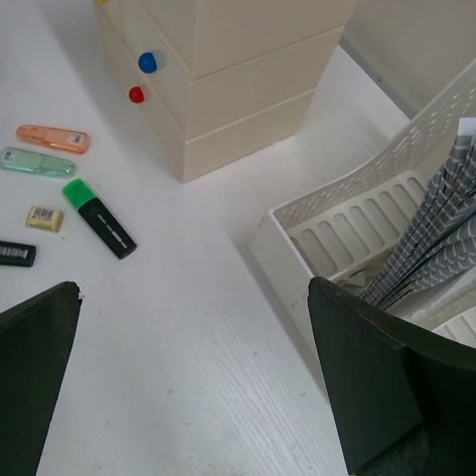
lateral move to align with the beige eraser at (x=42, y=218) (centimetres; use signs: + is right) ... -16.9
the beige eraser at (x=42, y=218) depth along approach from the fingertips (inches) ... 8.1
